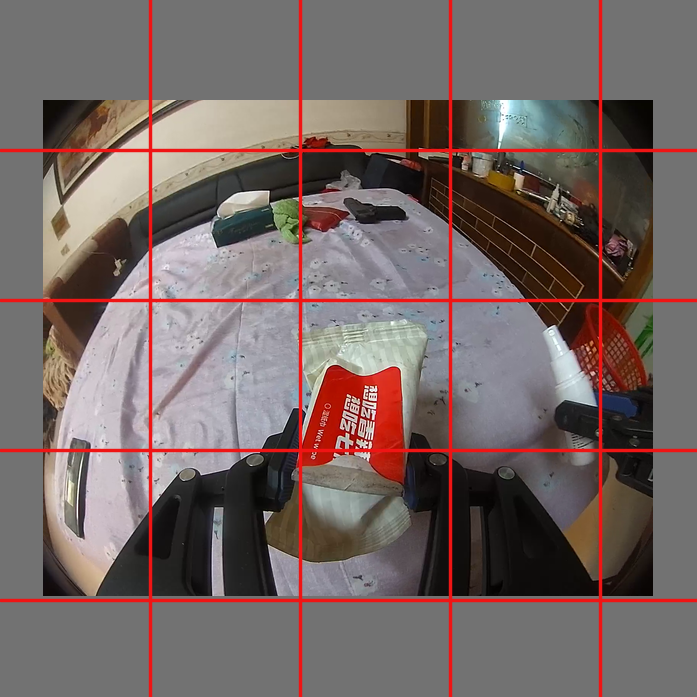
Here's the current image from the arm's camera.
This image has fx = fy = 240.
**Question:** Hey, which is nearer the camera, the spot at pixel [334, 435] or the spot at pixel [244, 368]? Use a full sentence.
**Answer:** Measured from the camera, the closer of the spot at pixel [334, 435] and the spot at pixel [244, 368] is the spot at pixel [334, 435].

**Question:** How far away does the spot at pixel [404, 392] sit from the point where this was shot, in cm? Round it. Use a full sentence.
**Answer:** The spot at pixel [404, 392] is at a depth of 9 centimeters.

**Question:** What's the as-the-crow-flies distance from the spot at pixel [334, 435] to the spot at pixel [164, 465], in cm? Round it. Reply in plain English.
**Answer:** Straight-line distance, the spot at pixel [334, 435] to the spot at pixel [164, 465]: 22 centimeters.

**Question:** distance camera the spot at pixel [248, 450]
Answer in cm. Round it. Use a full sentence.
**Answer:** The spot at pixel [248, 450] is at a depth of 18 centimeters.

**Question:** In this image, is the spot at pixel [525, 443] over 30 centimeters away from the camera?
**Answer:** no

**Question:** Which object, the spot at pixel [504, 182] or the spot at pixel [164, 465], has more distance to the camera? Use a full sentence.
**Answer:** Between the spot at pixel [504, 182] and the spot at pixel [164, 465], the object deeper in the scene is the spot at pixel [504, 182].

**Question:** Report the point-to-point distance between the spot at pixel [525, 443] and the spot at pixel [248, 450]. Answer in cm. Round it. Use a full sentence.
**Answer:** The Euclidean distance from the spot at pixel [525, 443] to the spot at pixel [248, 450] measures 26 centimeters.

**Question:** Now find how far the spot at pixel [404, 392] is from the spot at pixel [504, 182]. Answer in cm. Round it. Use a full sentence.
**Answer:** From the spot at pixel [504, 182] to the spot at pixel [404, 392] it is 86 centimeters.

